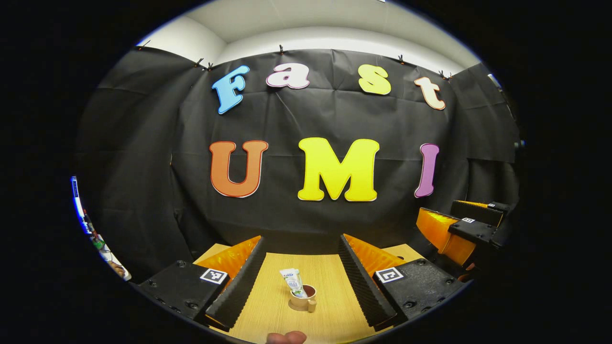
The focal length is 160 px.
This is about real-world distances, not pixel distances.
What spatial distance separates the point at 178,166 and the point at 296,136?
618mm

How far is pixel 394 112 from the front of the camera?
48.7 cm

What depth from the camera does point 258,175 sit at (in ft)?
1.83

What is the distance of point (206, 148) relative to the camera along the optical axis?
565 mm

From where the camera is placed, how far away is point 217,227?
596 millimetres

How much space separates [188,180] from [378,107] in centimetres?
91.4

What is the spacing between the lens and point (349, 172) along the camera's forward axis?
1.729 ft

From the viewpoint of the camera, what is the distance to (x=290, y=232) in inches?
22.59

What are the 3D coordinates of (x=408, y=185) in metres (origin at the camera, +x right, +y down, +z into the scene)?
(0.427, 0.042, 0.534)

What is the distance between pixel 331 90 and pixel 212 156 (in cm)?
57.5

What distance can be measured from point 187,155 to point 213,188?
24.3 centimetres

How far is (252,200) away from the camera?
1.865 feet

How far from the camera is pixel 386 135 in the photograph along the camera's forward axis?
0.51 metres

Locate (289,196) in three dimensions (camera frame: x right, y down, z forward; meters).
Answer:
(-0.059, 0.085, 0.558)

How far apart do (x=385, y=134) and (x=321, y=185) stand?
1.086ft

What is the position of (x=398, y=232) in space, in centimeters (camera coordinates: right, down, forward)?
(42.5, 29.1, 56.2)

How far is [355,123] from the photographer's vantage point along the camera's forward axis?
0.51 metres

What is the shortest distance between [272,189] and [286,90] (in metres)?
0.44
